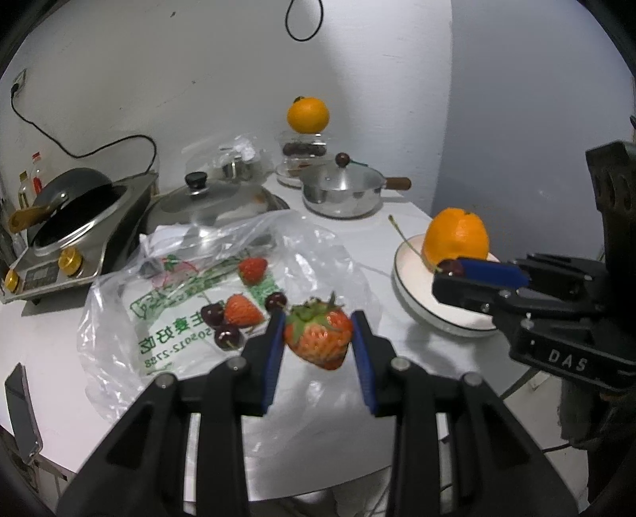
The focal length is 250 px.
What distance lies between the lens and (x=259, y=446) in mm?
150

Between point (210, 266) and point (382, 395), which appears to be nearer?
point (382, 395)

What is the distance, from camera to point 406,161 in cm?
77.1

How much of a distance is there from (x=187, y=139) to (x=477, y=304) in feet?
2.32

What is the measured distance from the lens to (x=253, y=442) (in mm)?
153

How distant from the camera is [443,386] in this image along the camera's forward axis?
0.07 meters

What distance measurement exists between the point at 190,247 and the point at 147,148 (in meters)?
0.50

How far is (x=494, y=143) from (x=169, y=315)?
67.2 cm

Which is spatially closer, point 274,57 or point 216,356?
point 216,356

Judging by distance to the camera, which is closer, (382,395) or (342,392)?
(382,395)

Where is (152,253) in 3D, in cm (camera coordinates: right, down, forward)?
(-19.5, -0.4, 24.3)

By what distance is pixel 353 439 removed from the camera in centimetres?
15.9

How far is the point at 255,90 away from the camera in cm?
52.0

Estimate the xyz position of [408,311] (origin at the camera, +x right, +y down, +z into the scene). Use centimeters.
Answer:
(10.9, 6.5, 27.2)

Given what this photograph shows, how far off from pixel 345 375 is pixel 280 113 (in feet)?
2.09

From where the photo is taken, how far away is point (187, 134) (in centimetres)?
53.3

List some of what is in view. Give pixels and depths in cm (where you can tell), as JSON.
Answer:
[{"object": "white round table", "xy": [59, 382]}, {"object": "large glass lid", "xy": [214, 203]}, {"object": "green leafy cap", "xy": [307, 313], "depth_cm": 10.7}, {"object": "wooden handle", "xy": [399, 183], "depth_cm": 46.6}]

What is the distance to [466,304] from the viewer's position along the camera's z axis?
117 mm
